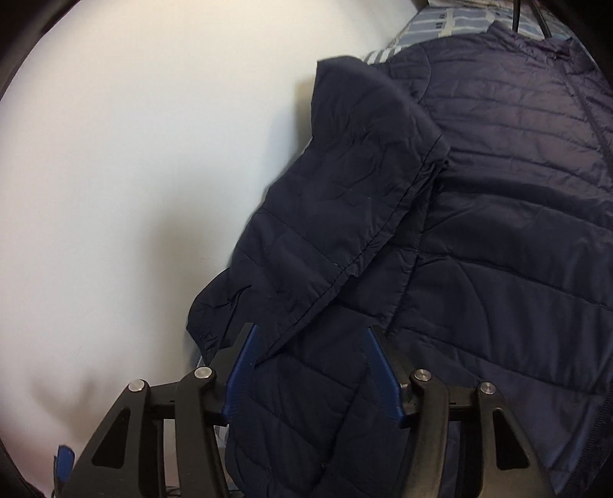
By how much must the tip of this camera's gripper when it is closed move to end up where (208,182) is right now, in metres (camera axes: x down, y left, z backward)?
(-0.130, 0.117, -0.114)

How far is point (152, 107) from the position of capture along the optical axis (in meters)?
0.16

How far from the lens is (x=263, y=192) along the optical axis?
297mm

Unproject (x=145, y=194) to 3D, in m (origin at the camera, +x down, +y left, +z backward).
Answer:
(-0.072, 0.171, -0.195)

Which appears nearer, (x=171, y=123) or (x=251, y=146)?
(x=171, y=123)

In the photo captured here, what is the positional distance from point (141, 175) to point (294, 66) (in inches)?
10.16

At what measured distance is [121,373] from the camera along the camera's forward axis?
212 millimetres

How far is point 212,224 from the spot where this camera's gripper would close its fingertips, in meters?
0.20

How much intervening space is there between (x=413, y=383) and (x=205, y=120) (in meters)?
0.29

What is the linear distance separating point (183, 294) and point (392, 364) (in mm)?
260

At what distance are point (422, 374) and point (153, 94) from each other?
1.013 feet

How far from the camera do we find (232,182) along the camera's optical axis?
0.866 ft

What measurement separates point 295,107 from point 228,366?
0.33m

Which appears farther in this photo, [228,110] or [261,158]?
[261,158]

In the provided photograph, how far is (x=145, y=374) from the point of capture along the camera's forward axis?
0.24m

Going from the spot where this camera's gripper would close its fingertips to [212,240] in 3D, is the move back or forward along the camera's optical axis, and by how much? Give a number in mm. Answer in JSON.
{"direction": "forward", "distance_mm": 140}

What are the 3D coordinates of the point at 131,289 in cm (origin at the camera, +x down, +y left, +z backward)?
(2.9, 20.0, -20.9)

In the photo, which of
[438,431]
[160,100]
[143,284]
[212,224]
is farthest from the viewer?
[212,224]

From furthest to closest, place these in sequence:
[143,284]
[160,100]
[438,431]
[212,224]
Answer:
[212,224], [143,284], [160,100], [438,431]

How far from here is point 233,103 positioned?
225 mm

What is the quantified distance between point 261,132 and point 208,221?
5.23 inches

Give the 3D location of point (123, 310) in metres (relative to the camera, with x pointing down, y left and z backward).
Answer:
(0.054, 0.214, -0.206)

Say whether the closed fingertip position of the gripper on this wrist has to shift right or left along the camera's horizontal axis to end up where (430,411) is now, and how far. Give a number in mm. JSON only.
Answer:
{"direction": "right", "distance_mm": 34}

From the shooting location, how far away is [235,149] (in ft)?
0.82

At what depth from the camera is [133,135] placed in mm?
162

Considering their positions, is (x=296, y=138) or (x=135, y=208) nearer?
(x=135, y=208)

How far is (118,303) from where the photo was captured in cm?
20.0
